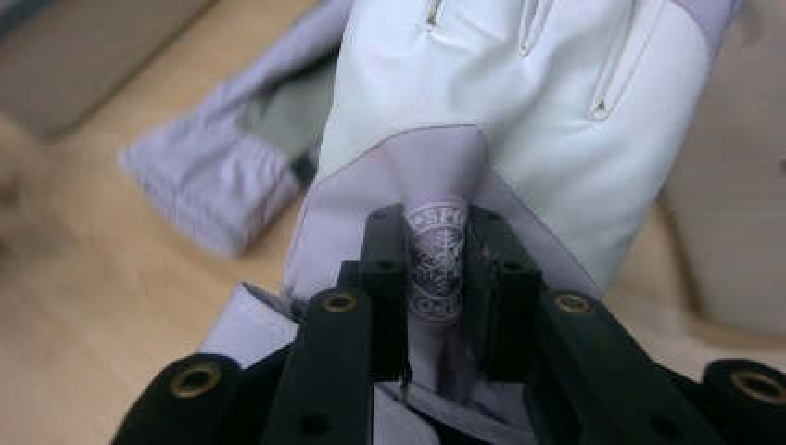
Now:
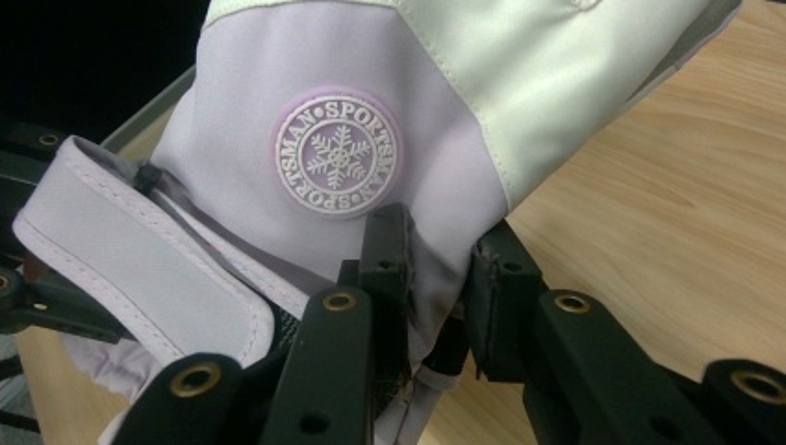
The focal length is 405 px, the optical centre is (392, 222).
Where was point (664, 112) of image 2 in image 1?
out of view
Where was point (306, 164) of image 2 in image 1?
out of view
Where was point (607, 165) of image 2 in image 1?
out of view
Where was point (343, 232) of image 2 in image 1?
out of view
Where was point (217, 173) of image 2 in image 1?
out of view
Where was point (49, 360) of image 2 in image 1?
out of view
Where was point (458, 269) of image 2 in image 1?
out of view
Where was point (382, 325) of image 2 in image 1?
on the gripper
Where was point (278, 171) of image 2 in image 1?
out of view
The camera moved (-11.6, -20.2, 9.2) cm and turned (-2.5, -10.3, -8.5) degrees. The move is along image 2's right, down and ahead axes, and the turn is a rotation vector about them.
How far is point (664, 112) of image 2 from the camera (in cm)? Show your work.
In image 1: out of view, so can't triangulate
Estimated depth ≈ 28.3 cm
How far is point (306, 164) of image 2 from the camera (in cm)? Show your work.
In image 1: out of view, so can't triangulate
Estimated depth ≈ 8.4 cm
